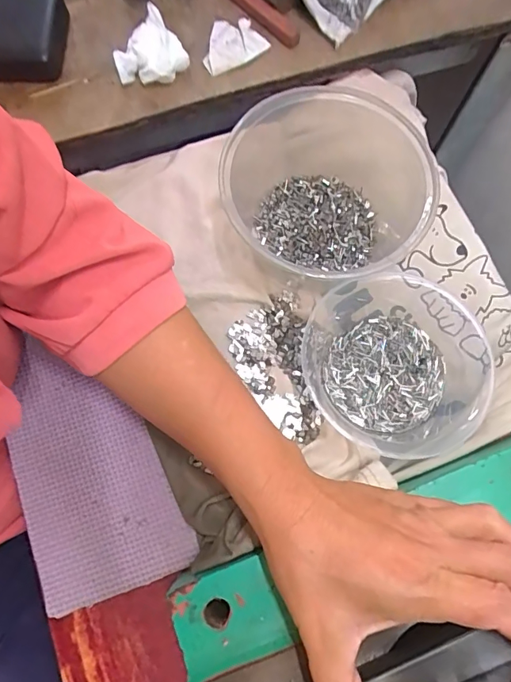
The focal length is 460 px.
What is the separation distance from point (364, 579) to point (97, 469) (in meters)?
0.201

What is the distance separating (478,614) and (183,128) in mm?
374

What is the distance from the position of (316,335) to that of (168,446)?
0.134m

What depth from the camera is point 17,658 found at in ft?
1.166

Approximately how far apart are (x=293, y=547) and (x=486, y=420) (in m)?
0.181

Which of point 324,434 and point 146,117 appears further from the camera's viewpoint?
point 146,117

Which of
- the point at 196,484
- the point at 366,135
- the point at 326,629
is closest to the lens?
the point at 326,629

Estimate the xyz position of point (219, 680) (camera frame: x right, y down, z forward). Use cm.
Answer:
(-1.9, 17.6, 23.8)

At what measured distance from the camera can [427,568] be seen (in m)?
0.206

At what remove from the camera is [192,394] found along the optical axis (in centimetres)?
24.9

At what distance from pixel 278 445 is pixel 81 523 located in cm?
16.1

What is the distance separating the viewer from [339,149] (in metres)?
0.372

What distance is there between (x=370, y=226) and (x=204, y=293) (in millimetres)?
143

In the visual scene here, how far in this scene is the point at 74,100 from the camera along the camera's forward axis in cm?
35.7

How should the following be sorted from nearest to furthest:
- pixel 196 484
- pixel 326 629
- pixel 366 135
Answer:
1. pixel 326 629
2. pixel 196 484
3. pixel 366 135

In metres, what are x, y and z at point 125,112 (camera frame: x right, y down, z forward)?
(-0.102, -0.179, 0.357)

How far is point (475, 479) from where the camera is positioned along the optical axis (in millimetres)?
273

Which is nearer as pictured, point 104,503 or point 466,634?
point 466,634

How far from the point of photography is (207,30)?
0.377 metres

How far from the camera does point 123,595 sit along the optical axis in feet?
1.021

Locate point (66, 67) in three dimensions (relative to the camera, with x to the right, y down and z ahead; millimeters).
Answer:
(-154, -222, 371)

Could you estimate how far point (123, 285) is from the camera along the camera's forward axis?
9.98 inches

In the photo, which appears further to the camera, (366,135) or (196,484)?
(366,135)
